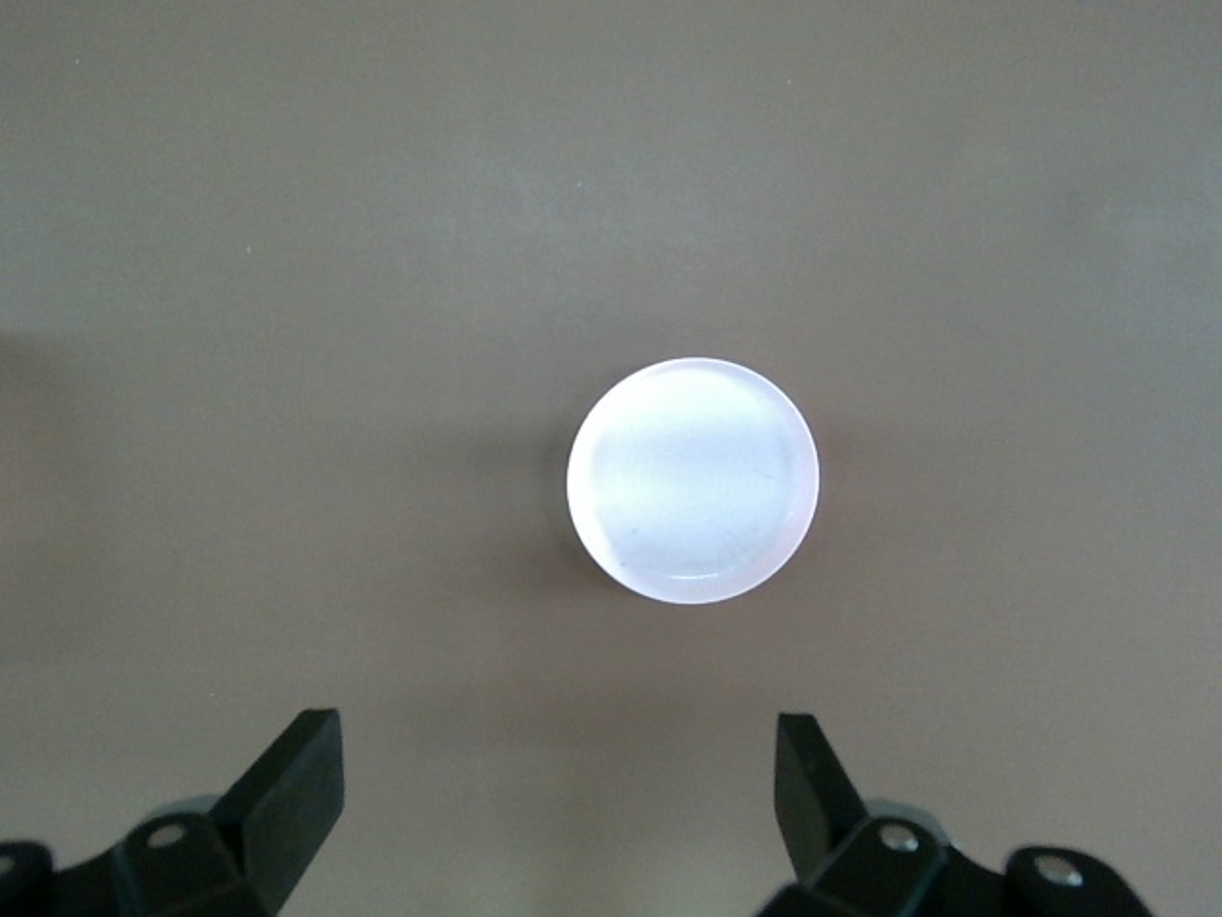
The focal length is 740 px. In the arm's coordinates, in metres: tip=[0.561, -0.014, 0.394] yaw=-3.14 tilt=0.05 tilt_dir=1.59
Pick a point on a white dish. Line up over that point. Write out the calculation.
White dish: at (692, 478)
Spot straight below the gripper: (595, 456)
Error right in the picture ≈ 0.072 m
Error up in the picture ≈ -0.018 m
Picture right, in the arm's axes = (cos(yaw), sin(yaw)) = (cos(-3.14), sin(-3.14)) = (-1.000, -0.002)
Picture up, in the arm's axes = (-sin(yaw), cos(yaw)) = (0.002, -1.000)
Move = error right × picture right + error up × picture up = 0.072 × (-1.000, -0.002) + (-0.018) × (0.002, -1.000) = (-0.072, 0.018) m
New position = tip + move = (0.561, -0.014) + (-0.072, 0.018) = (0.489, 0.004) m
Distance to move = √((-0.072)² + 0.018²) = 0.074 m
Lined up to begin with (within 0.02 m)? 0.074 ≥ 0.02, so no
